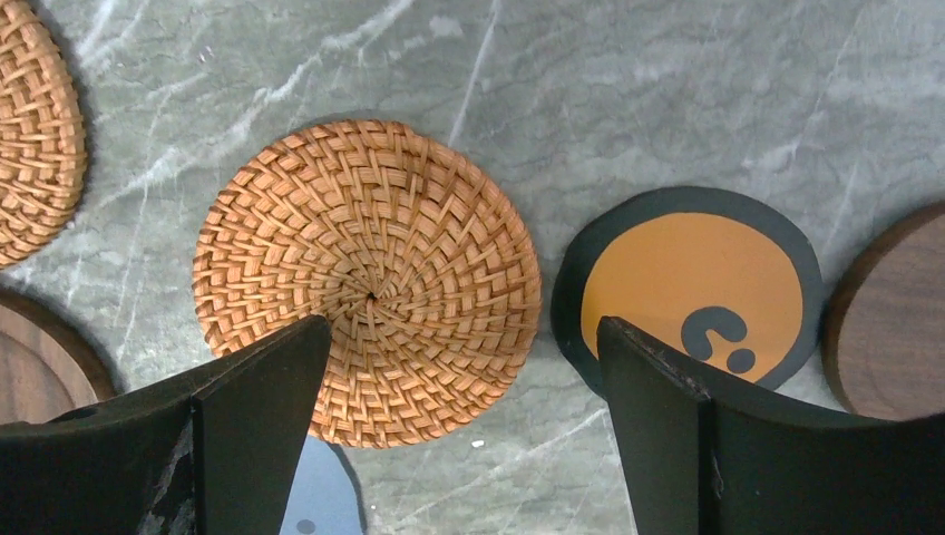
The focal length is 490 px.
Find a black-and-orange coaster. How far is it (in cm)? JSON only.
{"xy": [690, 262], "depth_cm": 15.3}
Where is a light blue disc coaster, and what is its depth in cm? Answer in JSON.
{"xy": [323, 509], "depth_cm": 18.0}
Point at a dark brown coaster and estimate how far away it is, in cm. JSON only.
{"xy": [884, 340], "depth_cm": 15.8}
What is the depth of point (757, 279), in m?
0.155
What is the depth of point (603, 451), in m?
0.176
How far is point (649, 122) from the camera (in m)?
0.142
